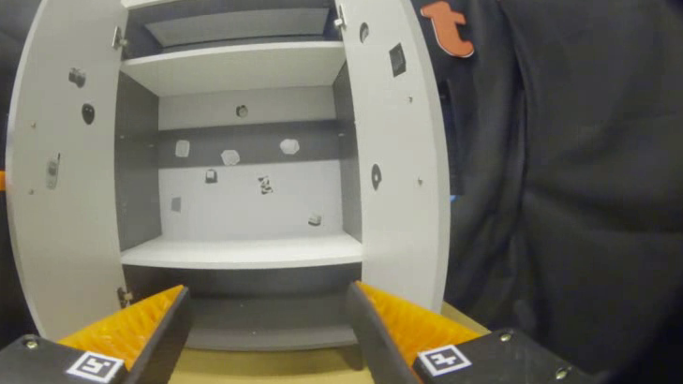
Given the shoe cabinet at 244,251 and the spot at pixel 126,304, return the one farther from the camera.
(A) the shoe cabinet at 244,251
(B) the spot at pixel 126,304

(A)

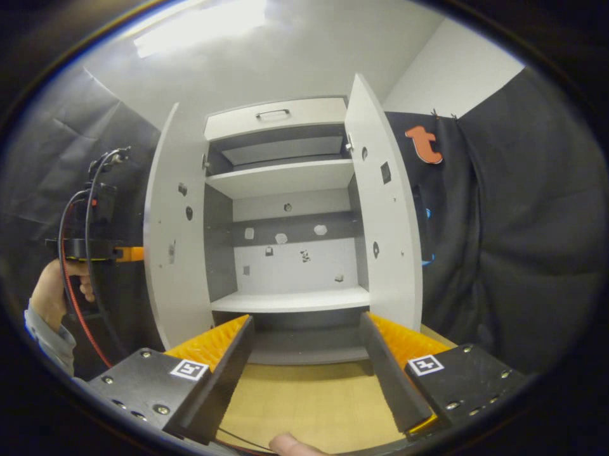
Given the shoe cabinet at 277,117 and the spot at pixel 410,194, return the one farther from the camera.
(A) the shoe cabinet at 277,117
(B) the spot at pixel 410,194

(A)

